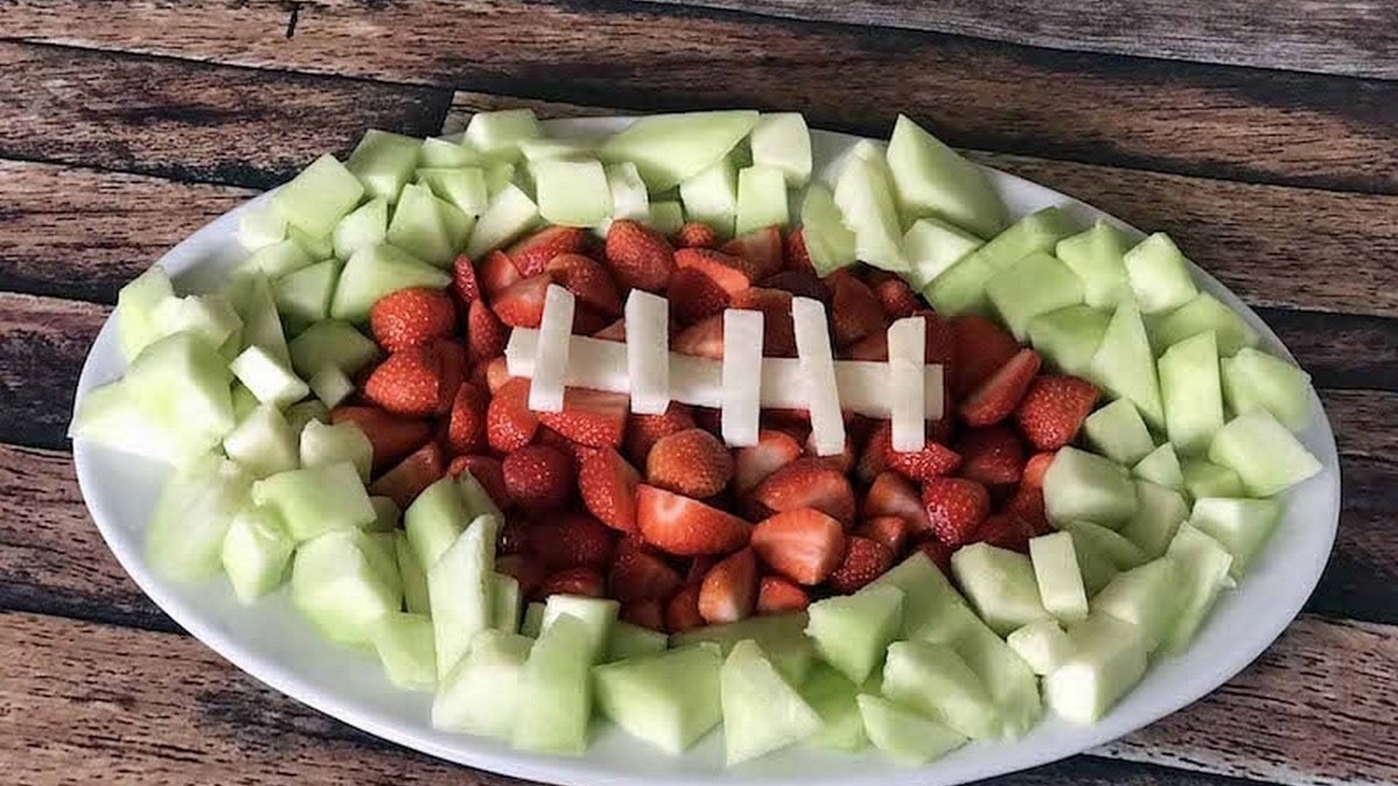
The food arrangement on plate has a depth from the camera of 0.82 metres.
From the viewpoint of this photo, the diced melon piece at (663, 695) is 0.74 metres away.
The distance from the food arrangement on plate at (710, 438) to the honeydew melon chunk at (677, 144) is 0.14 metres.
